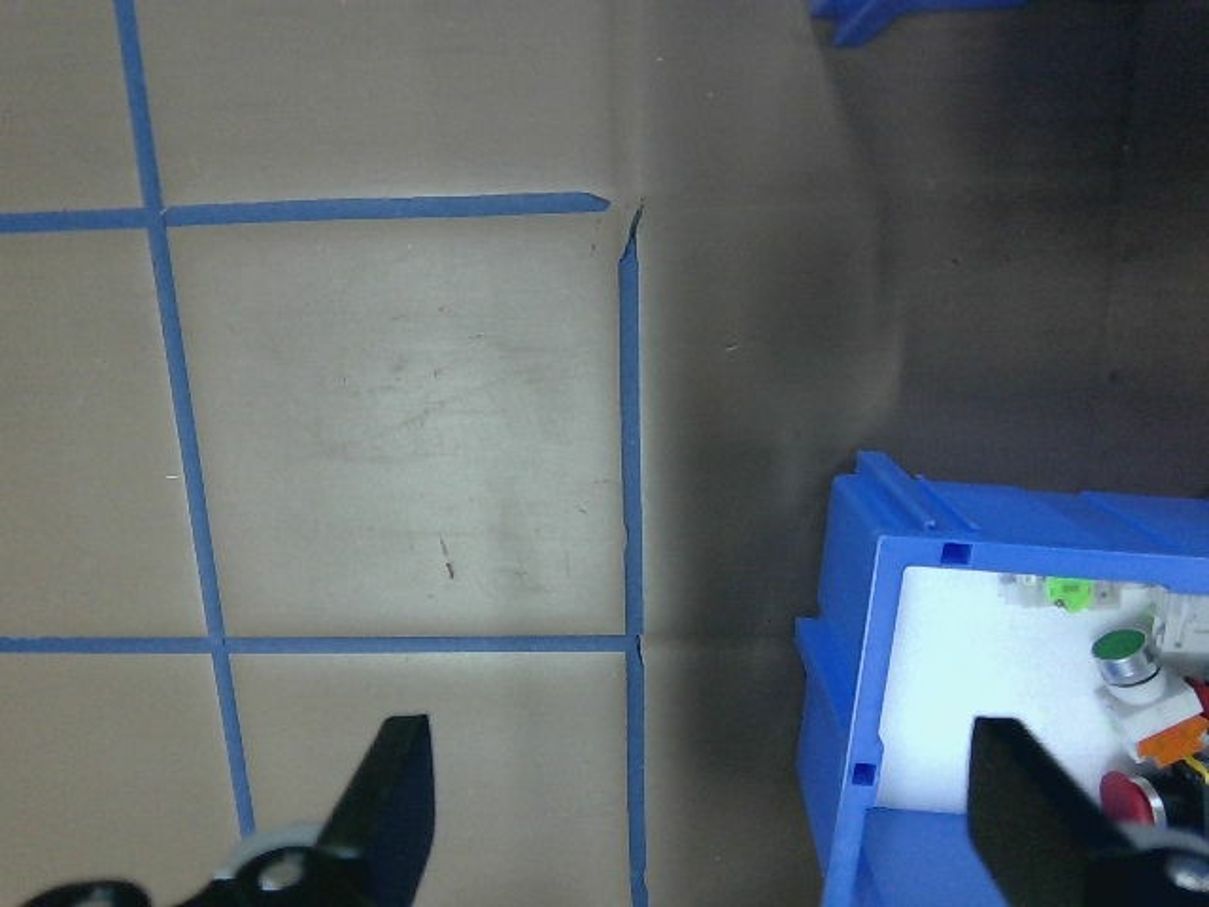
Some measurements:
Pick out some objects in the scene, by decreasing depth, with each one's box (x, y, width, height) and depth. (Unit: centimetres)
green push button: [1092, 629, 55, 32], 42.6 cm
green push button: [1045, 578, 51, 34], 40.6 cm
blue plastic object: [795, 454, 414, 453], 35.6 cm

